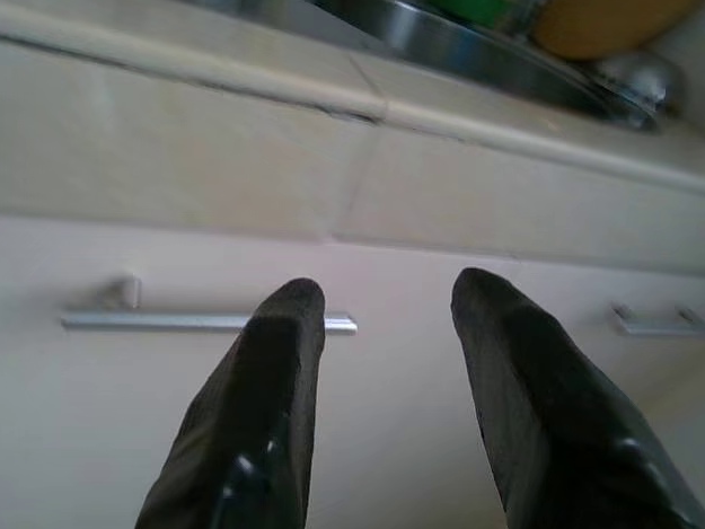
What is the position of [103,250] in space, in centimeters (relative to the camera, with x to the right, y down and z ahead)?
(-12.6, -0.7, 22.9)

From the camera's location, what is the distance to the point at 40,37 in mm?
161

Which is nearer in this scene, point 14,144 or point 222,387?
point 222,387

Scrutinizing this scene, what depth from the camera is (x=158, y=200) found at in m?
0.216

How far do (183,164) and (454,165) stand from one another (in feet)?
0.447

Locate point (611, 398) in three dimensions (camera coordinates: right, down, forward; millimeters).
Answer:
(35, 18, 61)

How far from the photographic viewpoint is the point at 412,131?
223mm

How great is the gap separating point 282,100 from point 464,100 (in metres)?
0.111

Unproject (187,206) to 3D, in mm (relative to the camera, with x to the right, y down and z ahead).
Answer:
(-80, -28, 222)

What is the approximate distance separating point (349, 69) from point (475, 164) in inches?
3.27

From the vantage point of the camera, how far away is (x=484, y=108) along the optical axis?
0.844 feet

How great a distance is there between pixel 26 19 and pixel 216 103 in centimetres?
6.7

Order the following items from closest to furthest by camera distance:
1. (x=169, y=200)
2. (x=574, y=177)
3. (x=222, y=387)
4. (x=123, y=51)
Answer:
1. (x=222, y=387)
2. (x=123, y=51)
3. (x=169, y=200)
4. (x=574, y=177)

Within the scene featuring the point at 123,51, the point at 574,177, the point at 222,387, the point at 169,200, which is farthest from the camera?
the point at 574,177

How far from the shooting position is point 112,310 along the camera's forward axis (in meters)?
0.248

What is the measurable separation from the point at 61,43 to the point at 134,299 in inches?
5.16

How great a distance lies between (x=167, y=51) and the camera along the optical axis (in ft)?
0.570

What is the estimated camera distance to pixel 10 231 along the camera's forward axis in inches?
8.32

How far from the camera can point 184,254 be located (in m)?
0.242

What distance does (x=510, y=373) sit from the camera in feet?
0.227

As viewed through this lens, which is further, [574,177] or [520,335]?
[574,177]

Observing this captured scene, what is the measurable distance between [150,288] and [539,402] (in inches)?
9.14

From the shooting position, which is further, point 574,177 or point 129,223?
point 574,177
